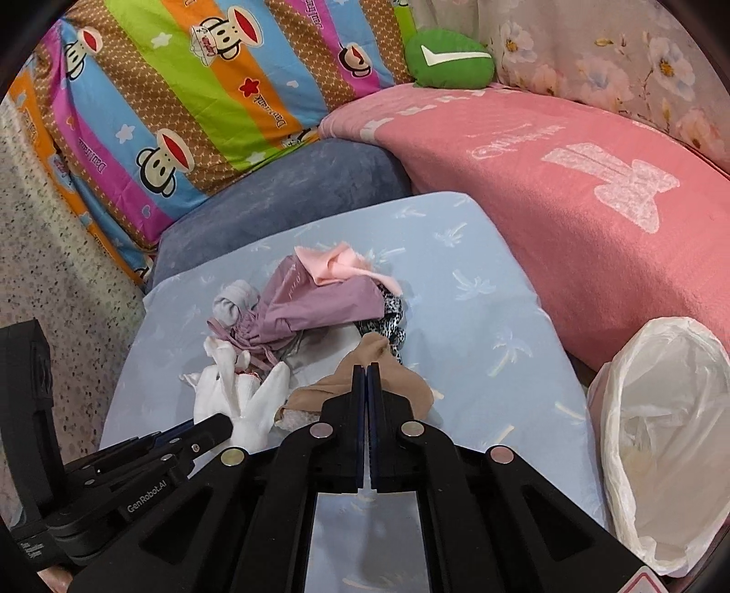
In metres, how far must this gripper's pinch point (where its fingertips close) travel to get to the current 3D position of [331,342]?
0.133

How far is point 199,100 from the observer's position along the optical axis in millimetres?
558

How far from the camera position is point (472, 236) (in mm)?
332

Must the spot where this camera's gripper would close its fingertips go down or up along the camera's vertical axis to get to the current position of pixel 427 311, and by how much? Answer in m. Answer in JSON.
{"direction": "up", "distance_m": 0.032}

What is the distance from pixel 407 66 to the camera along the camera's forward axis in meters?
0.820

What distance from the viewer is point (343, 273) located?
0.835 feet

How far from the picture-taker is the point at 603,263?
0.250m

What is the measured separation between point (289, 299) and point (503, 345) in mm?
191

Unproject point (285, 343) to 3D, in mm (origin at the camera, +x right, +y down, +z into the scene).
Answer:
(-74, 34, 250)

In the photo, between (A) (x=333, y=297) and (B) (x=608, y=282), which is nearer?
(A) (x=333, y=297)

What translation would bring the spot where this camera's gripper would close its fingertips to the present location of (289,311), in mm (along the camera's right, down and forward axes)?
(-60, -33, 80)

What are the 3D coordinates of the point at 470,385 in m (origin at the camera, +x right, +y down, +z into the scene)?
(0.085, 0.065, 0.217)

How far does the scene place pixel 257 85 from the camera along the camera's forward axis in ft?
2.070

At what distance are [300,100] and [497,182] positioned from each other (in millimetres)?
762

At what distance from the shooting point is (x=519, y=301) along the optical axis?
0.254 meters

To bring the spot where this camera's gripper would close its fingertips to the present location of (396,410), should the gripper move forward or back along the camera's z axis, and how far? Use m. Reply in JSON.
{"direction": "back", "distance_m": 0.035}

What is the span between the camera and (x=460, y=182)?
1.457 ft

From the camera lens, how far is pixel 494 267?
0.289 m

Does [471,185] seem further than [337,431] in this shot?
Yes

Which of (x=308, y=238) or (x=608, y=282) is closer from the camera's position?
(x=608, y=282)

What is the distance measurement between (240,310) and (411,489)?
1.034 feet

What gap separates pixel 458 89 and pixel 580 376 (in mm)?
1035

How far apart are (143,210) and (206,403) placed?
0.876 metres

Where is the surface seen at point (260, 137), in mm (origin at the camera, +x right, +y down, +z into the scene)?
(-350, -554, 761)

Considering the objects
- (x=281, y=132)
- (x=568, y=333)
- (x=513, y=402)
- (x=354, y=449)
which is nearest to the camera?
(x=354, y=449)

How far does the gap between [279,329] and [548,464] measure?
233mm

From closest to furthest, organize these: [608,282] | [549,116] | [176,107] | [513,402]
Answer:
1. [513,402]
2. [608,282]
3. [549,116]
4. [176,107]
